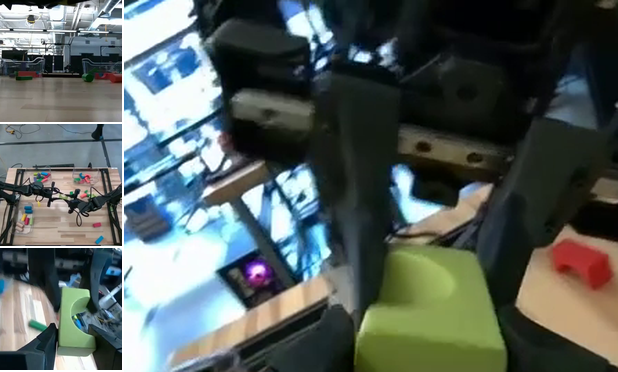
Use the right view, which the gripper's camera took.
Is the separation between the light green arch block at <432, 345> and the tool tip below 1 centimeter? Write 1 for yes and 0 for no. 0
